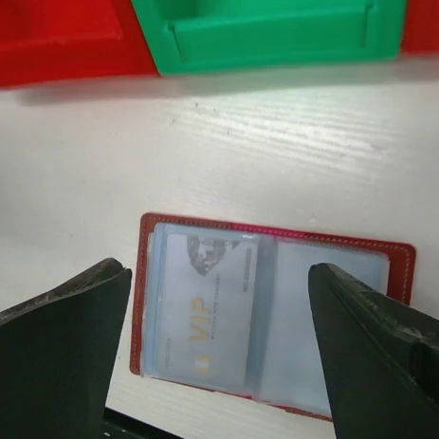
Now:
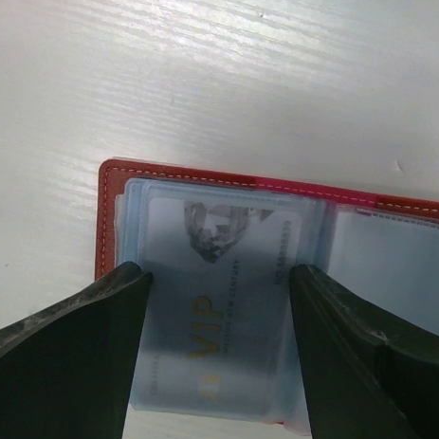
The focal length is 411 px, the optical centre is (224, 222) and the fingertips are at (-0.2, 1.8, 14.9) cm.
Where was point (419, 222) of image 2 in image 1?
[329, 247]
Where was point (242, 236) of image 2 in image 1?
[221, 258]
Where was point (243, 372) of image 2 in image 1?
[224, 354]
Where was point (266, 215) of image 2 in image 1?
[236, 245]
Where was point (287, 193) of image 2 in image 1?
[249, 232]
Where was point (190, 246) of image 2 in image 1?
[190, 264]
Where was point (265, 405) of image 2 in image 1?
[239, 380]
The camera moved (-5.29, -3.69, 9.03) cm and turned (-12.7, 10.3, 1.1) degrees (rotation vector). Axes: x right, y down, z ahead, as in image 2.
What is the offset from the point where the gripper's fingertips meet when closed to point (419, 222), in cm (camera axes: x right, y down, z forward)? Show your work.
Same point in image 1: (329, 247)
Lens distortion: small
Without the rotation = (329, 247) rotated by (12.7, -10.3, -1.1) degrees = (253, 154)
Parallax in x = 253 - 419 = -166 px
Pixels from centre = 253 - 224 = 29 px
Depth = (focal length * move right - pixels from centre * move ahead) / parallax = (411 * (-5.29) - 29 * 9.03) / (-166) = (-2174.19 - 261.87) / (-166) = -2436.06 / (-166) = 14.7 cm
Right of the camera = (x - centre x) * depth / focal length = (419 - 224) * 14.7 / 411 = 7.0 cm
Down from the camera = (y - centre y) * depth / focal length = (222 - 222) * 14.7 / 411 = 0.0 cm
Offset = (right, down, depth) - fingertips = (7.0, 0.0, 14.7) - (-0.2, 1.8, 14.9) = (7.2, -1.8, -0.2) cm
Between the fingers? no
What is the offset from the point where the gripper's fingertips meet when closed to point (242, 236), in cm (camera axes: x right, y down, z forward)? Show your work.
Same point in image 1: (221, 258)
Lens distortion: small
Without the rotation = (221, 258) rotated by (12.7, -10.3, -1.1) degrees = (146, 167)
Parallax in x = 146 - 242 = -96 px
Pixels from centre = 146 - 224 = -78 px
Depth = (focal length * move right - pixels from centre * move ahead) / parallax = (411 * (-5.29) - (-78) * 9.03) / (-96) = (-2174.19 - (-704.34)) / (-96) = -1469.85 / (-96) = 15.3 cm
Right of the camera = (x - centre x) * depth / focal length = (242 - 224) * 15.3 / 411 = 0.7 cm
Down from the camera = (y - centre y) * depth / focal length = (236 - 222) * 15.3 / 411 = 0.5 cm
Offset = (right, down, depth) - fingertips = (0.7, 0.5, 15.3) - (-0.2, 1.8, 14.9) = (0.9, -1.3, 0.4) cm
Between the fingers? maybe
